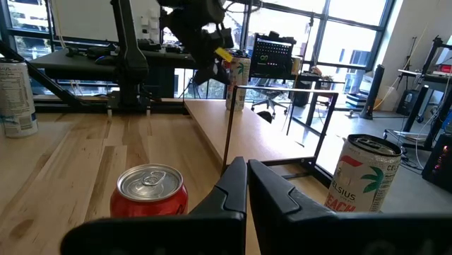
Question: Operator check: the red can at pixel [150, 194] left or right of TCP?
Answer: Looks like left.

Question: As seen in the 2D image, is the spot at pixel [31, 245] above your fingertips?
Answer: No.

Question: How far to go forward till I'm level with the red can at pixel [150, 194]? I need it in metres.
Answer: Around 0.054 metres forward.

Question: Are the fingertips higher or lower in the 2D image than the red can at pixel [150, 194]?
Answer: In the 2D image, the fingertips appear higher than the red can at pixel [150, 194].

